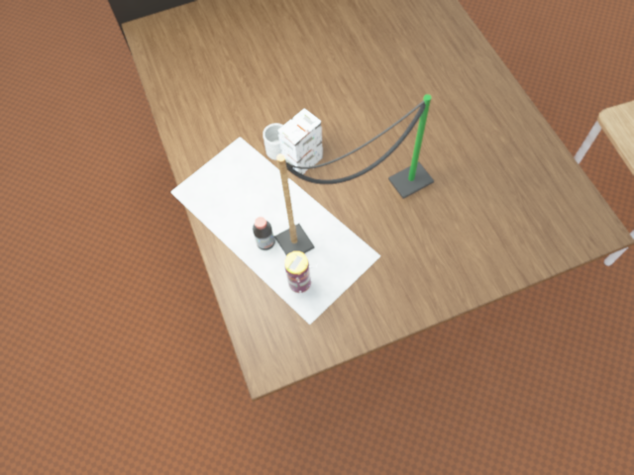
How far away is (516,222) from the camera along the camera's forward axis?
5.210 ft

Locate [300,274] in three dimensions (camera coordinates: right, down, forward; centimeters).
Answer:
(-4.0, 9.0, 141.1)

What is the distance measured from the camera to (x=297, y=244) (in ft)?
5.125

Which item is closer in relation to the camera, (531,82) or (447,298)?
(447,298)

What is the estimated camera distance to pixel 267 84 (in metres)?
1.838

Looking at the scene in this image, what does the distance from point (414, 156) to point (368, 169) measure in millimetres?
157

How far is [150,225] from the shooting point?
2.458 meters

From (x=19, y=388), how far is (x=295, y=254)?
4.567 feet

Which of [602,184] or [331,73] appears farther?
[602,184]

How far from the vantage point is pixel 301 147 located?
1.569 metres

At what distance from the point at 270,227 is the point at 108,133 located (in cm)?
151.4

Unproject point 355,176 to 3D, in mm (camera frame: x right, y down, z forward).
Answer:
(95, -151, 1449)

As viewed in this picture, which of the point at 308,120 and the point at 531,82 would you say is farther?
the point at 531,82

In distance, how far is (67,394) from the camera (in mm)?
2149

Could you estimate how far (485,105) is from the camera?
1770mm

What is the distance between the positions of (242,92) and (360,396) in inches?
44.66

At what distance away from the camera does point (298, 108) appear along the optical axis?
5.877 ft
